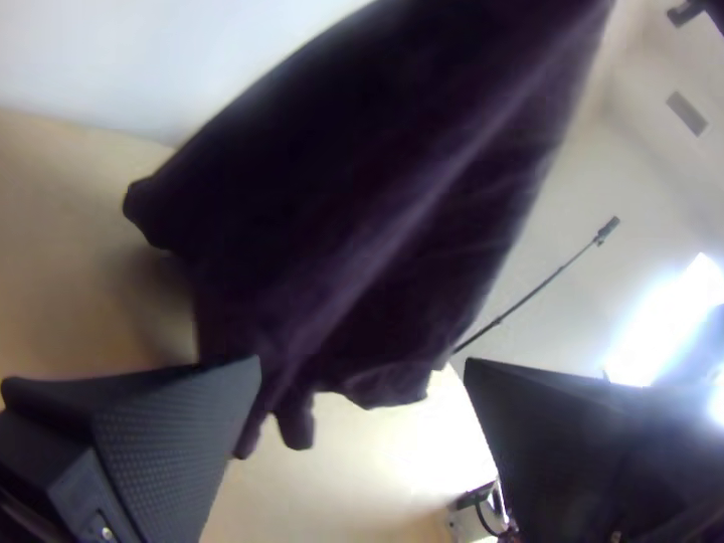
What is the distance between the camera and the point at column 153, row 101?
0.484 m
Please compute the straight-line distance between the point at column 659, row 292 and the point at column 620, row 285.
0.266 m
Pick the farther one: the point at column 514, row 392 or the point at column 620, row 285.
the point at column 620, row 285
From the camera, how far is the point at column 102, row 224?
0.288 m
Given 3 m, is the point at column 659, row 292 nearer the camera than that? Yes or no?
yes
Estimate the distance from the camera to the point at column 473, row 484.
0.451 m
I'd like the distance from the camera to the point at column 174, row 415.
0.060 m
